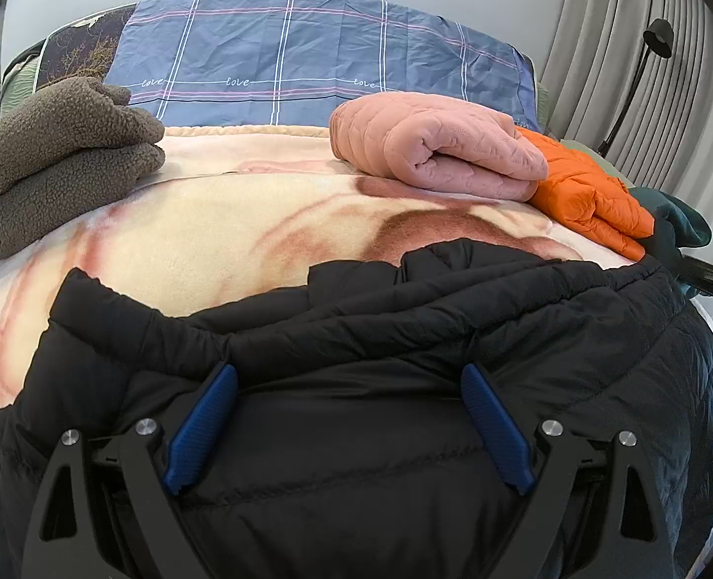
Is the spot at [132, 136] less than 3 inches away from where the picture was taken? no
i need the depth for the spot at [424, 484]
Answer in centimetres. The camera is 7.9 centimetres from the spot at [424, 484].
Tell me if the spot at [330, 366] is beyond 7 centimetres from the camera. yes
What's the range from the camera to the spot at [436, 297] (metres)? I'd say 0.134 metres.
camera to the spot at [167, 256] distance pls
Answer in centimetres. Depth: 16.6 centimetres.
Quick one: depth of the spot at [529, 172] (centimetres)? It's roughly 30.1 centimetres from the lens.
